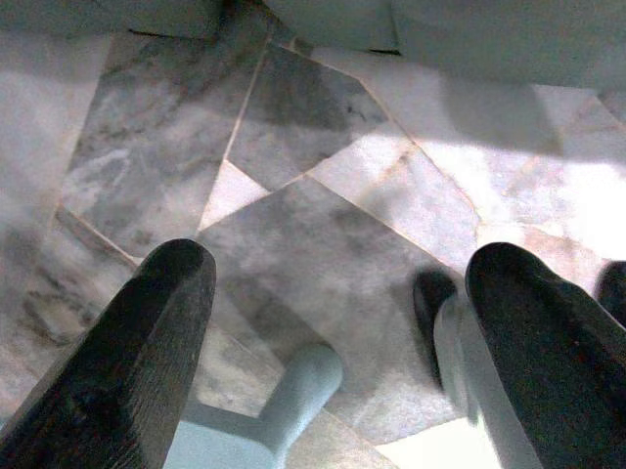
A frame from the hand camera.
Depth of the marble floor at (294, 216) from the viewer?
roughly 65.5cm
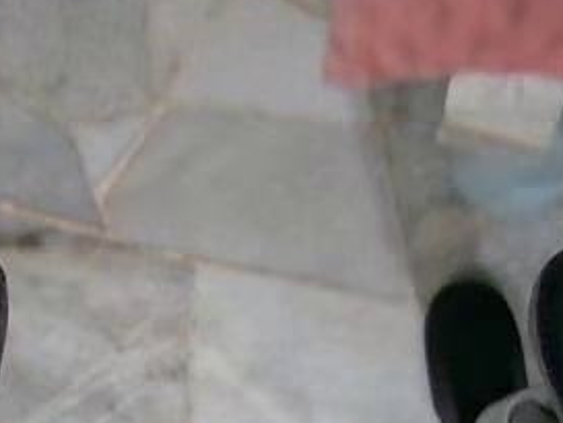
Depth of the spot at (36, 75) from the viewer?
roughly 68.2cm
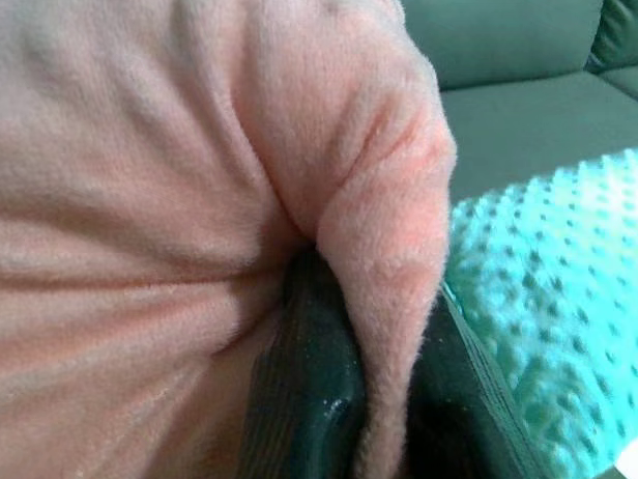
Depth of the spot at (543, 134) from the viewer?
roughly 54.9cm
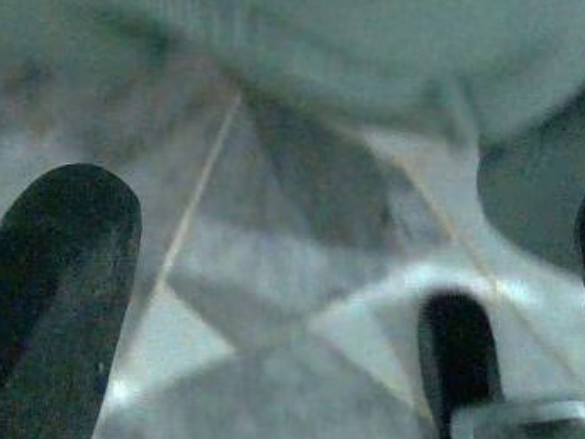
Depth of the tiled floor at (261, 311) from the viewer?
roughly 65.6cm
